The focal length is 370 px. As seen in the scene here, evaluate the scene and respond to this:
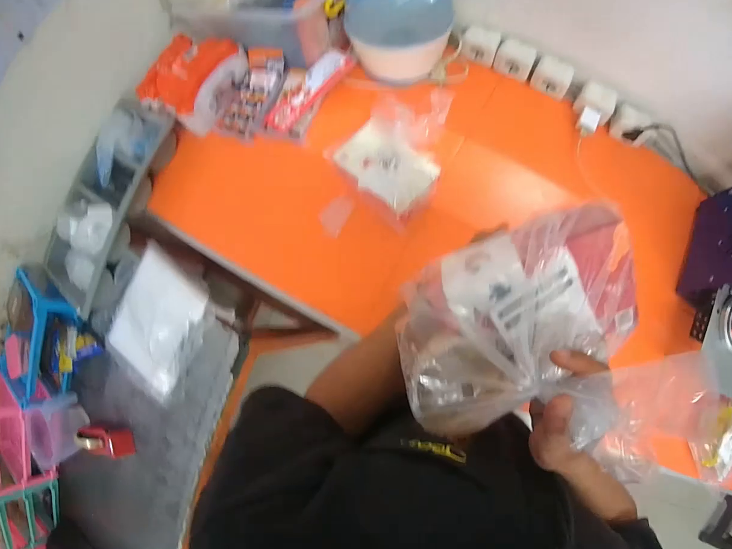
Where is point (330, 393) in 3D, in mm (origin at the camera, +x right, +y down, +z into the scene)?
(-43, 133, 404)

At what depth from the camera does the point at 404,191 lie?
64.0 centimetres

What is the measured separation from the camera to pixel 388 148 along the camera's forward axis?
639 mm

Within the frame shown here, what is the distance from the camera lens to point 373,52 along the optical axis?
657 millimetres

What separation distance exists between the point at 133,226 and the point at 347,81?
0.60m

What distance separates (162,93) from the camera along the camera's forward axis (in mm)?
699

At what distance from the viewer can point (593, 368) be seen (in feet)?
0.66

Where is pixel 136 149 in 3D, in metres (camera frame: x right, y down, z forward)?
(-0.561, -0.293, 0.722)

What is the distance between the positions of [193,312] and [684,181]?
1.10 meters

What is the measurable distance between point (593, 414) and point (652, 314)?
62.5 centimetres

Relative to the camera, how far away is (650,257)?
61.3 cm

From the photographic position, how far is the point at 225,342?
0.71 metres

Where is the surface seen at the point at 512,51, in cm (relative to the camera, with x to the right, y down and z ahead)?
(29.4, -49.6, 65.8)

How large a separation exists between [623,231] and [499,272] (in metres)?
0.11

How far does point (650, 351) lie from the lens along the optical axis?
59.9 centimetres

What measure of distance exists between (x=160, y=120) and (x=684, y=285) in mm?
1224

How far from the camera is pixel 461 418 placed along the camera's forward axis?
269 mm

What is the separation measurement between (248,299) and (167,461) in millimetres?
814
